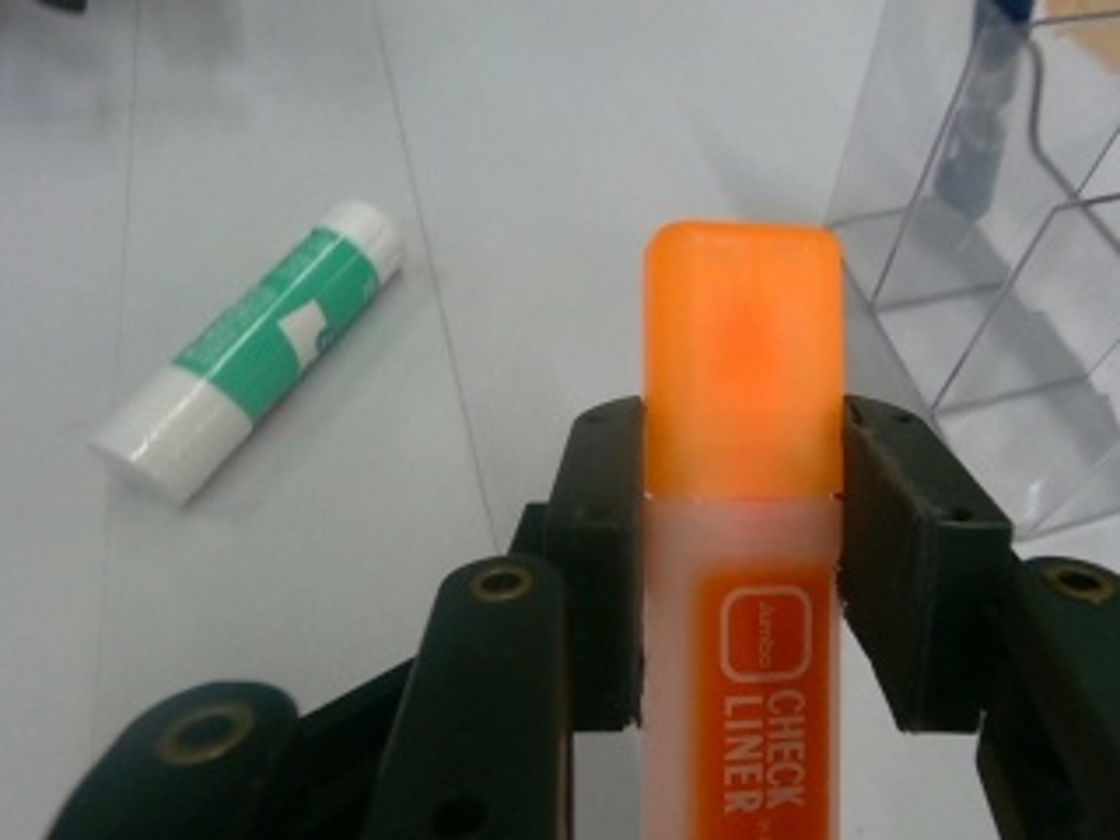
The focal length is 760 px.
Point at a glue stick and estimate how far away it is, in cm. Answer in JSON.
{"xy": [173, 432], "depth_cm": 18.1}
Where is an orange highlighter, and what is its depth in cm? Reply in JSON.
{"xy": [743, 358], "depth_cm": 9.5}
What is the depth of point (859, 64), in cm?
32.3
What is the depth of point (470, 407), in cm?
21.7
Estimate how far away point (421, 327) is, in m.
0.23
